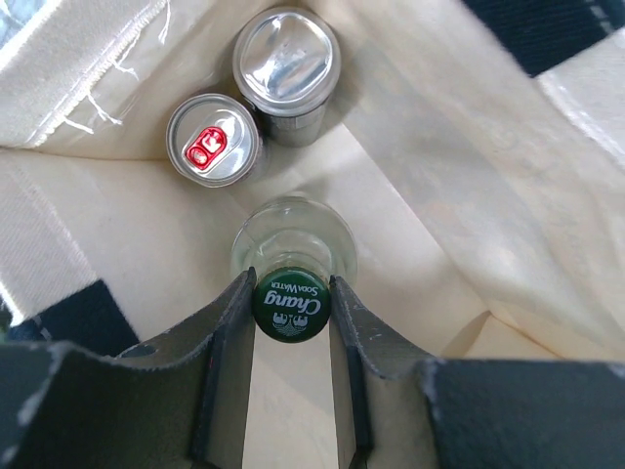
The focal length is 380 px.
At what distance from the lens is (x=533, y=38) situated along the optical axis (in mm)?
108

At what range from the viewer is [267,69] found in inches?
7.67

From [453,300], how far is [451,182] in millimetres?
156

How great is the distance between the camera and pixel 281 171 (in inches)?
13.62

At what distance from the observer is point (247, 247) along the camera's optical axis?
0.171m

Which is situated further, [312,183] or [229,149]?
[312,183]

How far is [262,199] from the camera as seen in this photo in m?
0.348

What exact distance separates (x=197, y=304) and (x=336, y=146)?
21.9 cm

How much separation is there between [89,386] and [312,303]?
78 millimetres

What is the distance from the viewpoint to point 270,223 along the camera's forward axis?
17.5cm

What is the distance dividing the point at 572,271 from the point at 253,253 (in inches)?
6.75

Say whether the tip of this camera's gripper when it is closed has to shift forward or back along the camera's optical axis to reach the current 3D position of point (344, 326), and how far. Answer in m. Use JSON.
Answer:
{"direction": "back", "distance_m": 0.054}

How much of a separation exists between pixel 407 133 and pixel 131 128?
0.171m

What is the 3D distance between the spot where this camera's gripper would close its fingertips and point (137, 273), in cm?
5.9

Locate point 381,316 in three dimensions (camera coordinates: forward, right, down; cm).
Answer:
(37.1, 6.8, 7.7)

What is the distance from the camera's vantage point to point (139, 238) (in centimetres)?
15.3

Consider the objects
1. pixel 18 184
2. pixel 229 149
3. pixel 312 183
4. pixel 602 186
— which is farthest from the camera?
pixel 312 183

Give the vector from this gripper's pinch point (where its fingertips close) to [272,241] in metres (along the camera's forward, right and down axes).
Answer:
(0.016, -0.011, -0.016)

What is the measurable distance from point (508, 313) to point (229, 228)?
0.816 ft

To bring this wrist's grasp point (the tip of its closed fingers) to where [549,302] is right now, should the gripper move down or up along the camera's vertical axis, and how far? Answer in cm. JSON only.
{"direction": "down", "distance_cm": 2.7}

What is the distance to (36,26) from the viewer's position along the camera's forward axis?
87mm

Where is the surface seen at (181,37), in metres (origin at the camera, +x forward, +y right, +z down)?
(0.135, -0.046, -0.071)

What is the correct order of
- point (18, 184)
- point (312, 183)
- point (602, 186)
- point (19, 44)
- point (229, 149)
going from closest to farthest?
point (19, 44), point (18, 184), point (602, 186), point (229, 149), point (312, 183)

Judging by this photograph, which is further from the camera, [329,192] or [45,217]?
[329,192]

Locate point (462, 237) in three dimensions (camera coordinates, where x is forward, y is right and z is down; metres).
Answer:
(0.304, 0.120, 0.001)

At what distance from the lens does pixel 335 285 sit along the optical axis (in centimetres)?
13.4

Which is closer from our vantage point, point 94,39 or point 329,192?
point 94,39
